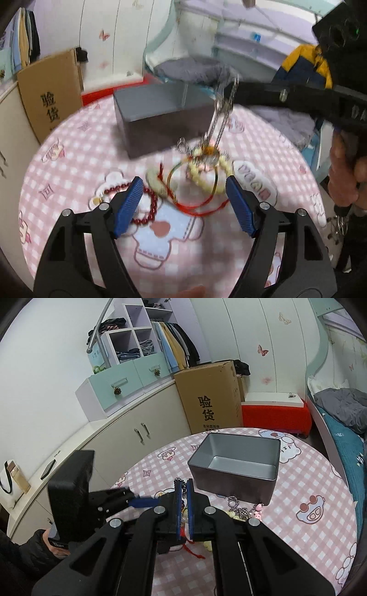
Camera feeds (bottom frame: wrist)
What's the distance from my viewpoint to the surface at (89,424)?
Approximately 35.0 inches
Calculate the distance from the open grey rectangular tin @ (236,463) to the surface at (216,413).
Approximately 34.8 inches
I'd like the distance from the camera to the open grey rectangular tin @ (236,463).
Approximately 11.0 inches
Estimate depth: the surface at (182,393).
Approximately 44.2 inches
